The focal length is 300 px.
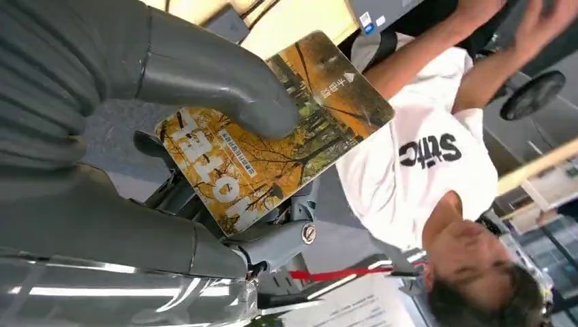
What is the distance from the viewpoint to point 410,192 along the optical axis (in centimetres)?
65.1

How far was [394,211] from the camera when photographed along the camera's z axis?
659 mm

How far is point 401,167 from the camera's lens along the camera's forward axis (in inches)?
26.00

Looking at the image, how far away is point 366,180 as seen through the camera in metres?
0.66
